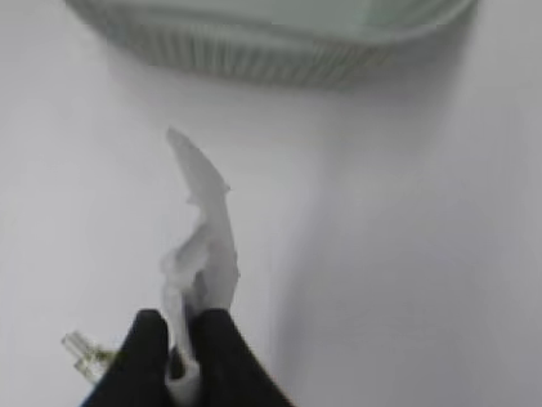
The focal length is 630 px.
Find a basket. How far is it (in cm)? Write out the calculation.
Location: (301, 13)
Edges: (77, 13), (461, 13)
Apparent span = 461 - 77 = 384 px
Physical span ≈ 15.9 cm
Depth = focal length * physical span / apparent span = 630 * 15.9 / 384 = 26.1 cm
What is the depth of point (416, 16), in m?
0.266
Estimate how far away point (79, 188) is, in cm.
26.7
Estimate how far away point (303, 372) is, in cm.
26.5
